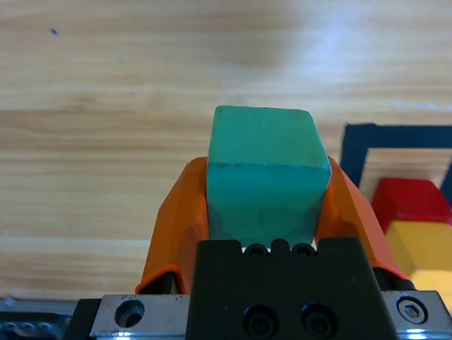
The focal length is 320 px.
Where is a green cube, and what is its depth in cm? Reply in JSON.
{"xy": [261, 174], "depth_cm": 10.6}
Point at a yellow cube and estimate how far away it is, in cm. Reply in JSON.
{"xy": [433, 258], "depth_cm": 18.9}
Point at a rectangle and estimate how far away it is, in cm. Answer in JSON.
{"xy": [359, 150], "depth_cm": 23.3}
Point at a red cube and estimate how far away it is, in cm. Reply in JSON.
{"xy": [410, 200], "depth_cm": 22.5}
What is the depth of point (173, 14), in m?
0.19
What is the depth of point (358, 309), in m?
0.06
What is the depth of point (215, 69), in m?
0.20
